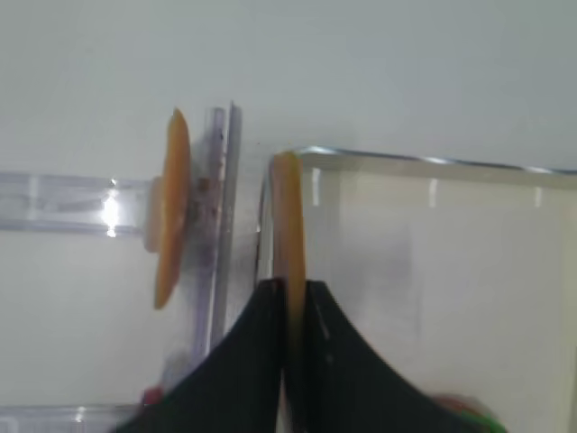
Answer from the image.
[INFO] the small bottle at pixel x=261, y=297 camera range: No small bottle in view
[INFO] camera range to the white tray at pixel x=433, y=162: 28.6 centimeters
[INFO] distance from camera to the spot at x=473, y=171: 29.5 centimeters
